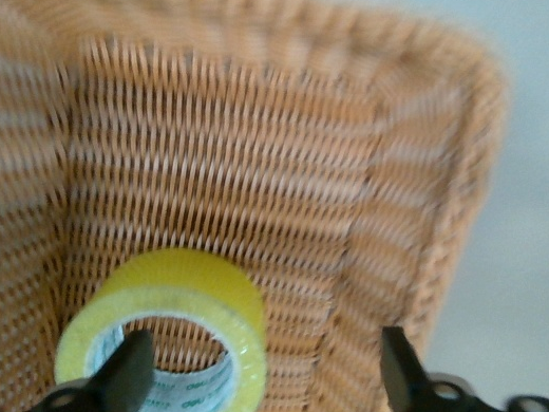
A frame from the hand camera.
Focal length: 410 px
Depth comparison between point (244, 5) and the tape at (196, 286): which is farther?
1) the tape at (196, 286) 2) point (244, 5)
1)

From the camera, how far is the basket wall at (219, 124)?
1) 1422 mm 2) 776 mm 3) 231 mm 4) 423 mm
3)

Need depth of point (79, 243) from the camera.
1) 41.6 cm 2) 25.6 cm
2)

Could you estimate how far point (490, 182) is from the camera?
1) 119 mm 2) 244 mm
2)

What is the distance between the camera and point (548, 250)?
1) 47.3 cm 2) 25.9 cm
2)

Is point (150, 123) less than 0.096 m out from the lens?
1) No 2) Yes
1)

